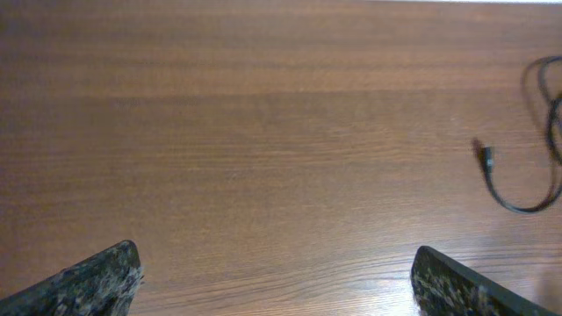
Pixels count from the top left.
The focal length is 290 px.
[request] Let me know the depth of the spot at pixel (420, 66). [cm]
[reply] Approx. 43.0cm
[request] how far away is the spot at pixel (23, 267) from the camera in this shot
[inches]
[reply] Approx. 12.9in
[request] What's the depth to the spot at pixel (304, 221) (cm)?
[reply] Approx. 37.6cm
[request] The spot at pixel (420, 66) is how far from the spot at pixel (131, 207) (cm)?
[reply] Approx. 45.1cm
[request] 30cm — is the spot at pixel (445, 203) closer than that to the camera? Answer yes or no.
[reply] No
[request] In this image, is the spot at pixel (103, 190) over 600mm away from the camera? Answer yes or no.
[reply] No
